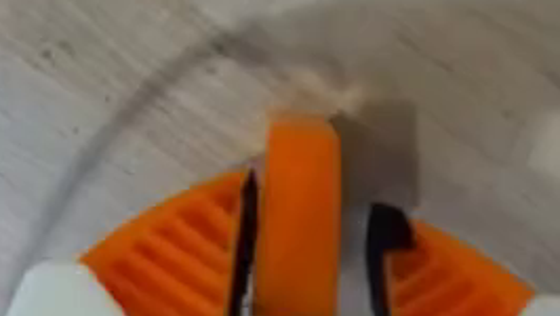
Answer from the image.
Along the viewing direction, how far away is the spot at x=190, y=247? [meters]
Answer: 0.17 meters.
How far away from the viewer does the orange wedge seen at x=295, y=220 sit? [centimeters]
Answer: 19 centimeters.
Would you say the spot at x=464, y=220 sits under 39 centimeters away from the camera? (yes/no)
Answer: Yes.
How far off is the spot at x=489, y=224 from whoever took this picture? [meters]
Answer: 0.25 meters.
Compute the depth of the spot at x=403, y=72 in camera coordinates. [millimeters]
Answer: 250 millimeters.
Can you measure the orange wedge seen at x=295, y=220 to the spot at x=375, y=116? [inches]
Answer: 3 inches.
